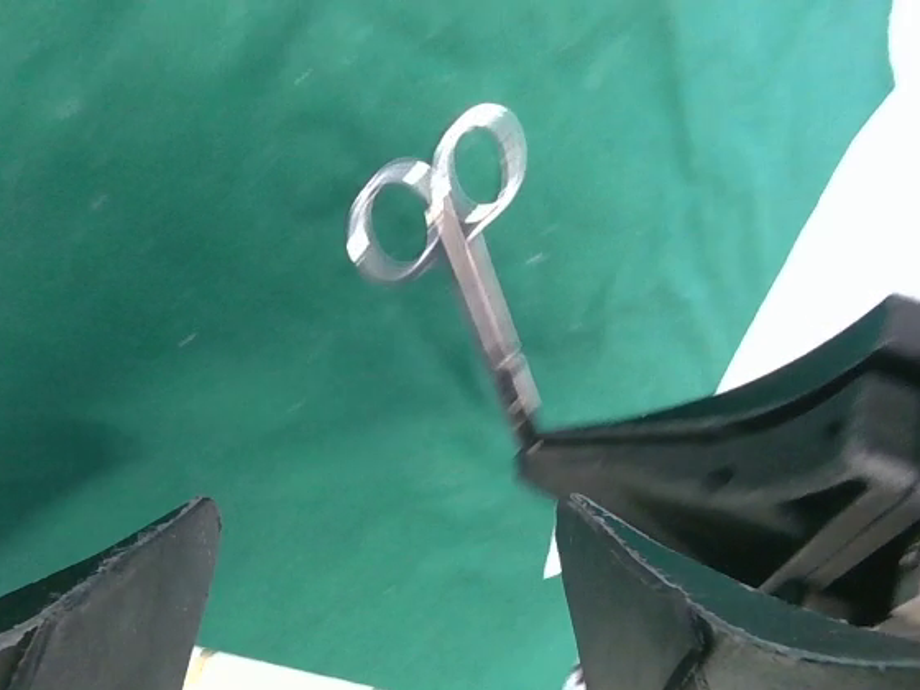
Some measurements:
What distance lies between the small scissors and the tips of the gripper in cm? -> Approximately 10.7cm
